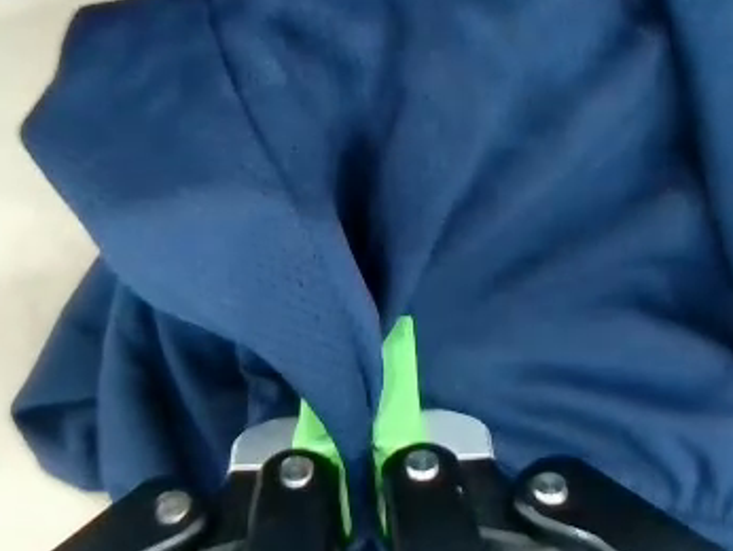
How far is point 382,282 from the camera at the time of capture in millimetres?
134

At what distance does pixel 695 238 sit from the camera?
0.15 m

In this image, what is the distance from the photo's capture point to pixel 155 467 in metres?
0.18

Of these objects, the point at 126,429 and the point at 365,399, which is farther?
the point at 126,429

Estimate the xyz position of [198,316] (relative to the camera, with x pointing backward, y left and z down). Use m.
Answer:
(-0.119, 0.026, 0.007)

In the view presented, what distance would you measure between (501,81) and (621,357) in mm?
66

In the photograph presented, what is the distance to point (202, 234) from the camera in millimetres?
116

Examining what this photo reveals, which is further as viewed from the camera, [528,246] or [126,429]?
[126,429]

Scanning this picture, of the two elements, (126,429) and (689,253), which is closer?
(689,253)

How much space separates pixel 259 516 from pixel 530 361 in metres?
0.08

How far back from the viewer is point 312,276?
0.387ft

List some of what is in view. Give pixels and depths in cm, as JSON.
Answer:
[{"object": "navy garment", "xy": [553, 164], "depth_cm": 14.2}]

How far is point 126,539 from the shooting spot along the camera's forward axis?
0.10 meters

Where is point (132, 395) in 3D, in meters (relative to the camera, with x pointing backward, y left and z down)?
(-0.179, 0.056, 0.029)

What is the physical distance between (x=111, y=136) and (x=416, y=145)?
5.3 cm

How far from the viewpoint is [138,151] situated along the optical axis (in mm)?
121

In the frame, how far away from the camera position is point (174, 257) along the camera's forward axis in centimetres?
11.6

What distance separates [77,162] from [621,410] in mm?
121
